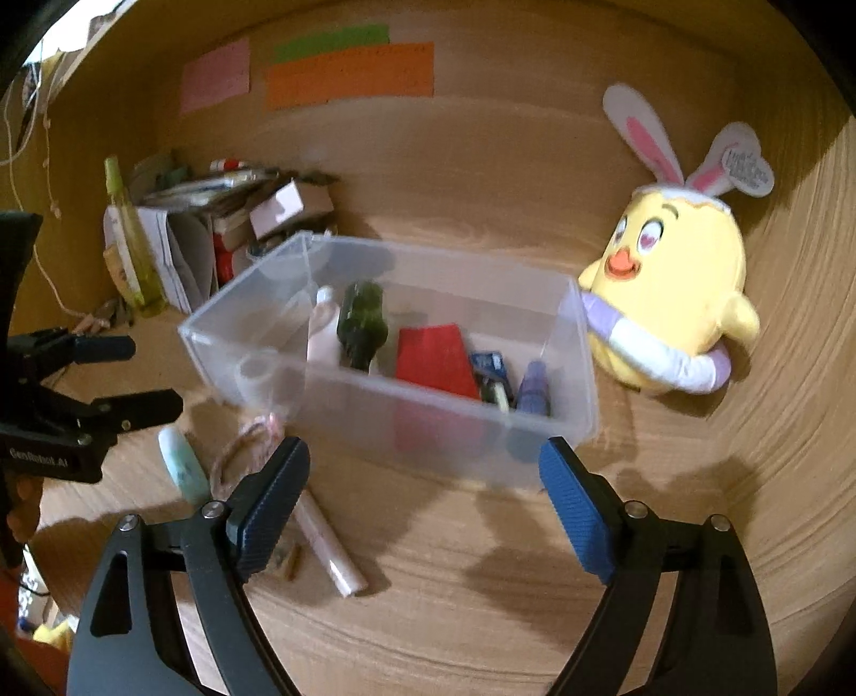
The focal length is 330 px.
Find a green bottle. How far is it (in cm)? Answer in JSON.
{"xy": [361, 330], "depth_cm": 24.9}
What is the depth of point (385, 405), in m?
0.163
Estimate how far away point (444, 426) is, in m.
0.161
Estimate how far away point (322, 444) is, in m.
0.213
